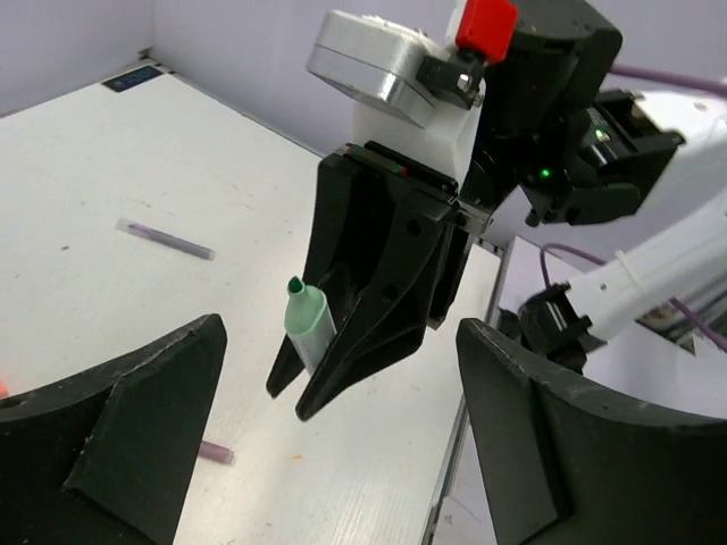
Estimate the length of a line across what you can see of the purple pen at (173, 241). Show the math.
Actual size ~ 12.3 cm
Edges: (117, 222), (213, 255)
Apparent size = sqrt((213 - 117)**2 + (255 - 222)**2) = 102 px
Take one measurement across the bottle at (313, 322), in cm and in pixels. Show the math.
Actual size ~ 2.0 cm
Edges: (287, 330), (331, 317)
Apparent size = sqrt((331 - 287)**2 + (330 - 317)**2) = 46 px
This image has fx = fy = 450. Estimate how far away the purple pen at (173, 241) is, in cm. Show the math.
Depth = focal length * actual size / apparent size = 450 * 12.3 / 102 = 54.3 cm
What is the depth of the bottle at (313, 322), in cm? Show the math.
Depth = focal length * actual size / apparent size = 450 * 2.0 / 46 = 19.6 cm
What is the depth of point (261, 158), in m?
0.71
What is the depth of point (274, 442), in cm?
43.6
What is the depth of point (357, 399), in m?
0.49
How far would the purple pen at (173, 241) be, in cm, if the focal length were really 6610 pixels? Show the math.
Depth = focal length * actual size / apparent size = 6610 * 12.3 / 102 = 797.1 cm
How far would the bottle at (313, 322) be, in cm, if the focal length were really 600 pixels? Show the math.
Depth = focal length * actual size / apparent size = 600 * 2.0 / 46 = 26.1 cm
